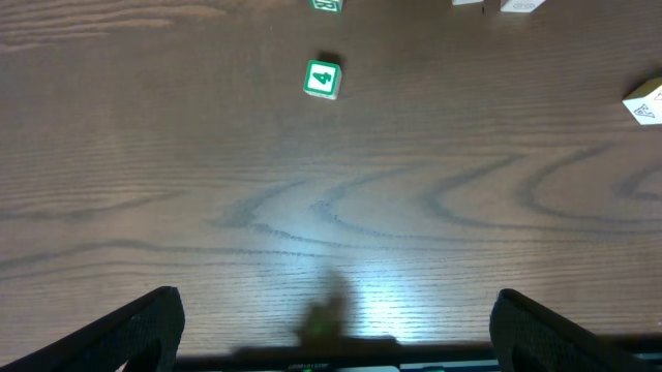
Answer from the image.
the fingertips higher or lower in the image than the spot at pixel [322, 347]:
higher
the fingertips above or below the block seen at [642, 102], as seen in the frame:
below
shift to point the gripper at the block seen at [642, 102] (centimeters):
right by 28, then up by 1
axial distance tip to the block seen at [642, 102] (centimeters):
23
